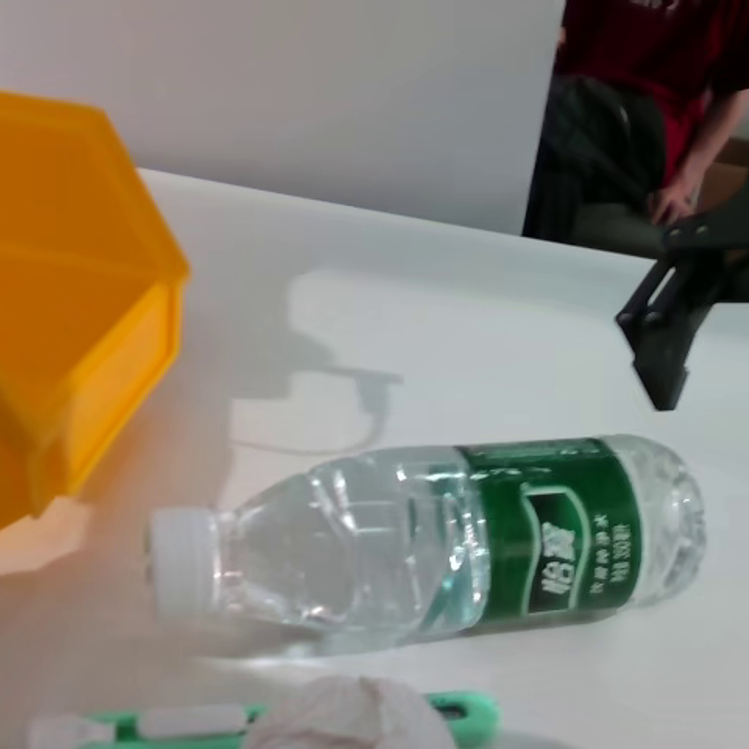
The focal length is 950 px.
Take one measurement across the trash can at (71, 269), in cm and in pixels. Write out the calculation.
Physical size ~ 16.4 cm
Edge pixels: (71, 103), (71, 553)
Size in pixels = 553 - 103 = 450 px
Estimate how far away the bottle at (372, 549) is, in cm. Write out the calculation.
Physical size ~ 17.3 cm
Edge pixels: (152, 580), (702, 505)
Size in pixels = sqrt((702 - 152)**2 + (580 - 505)**2) = 555 px
Distance = focal length * physical size / size in pixels = 950 * 17.3 / 555 = 29.6 cm
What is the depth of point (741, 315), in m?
0.607
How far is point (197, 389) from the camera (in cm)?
42.8
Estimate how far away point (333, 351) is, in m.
0.479
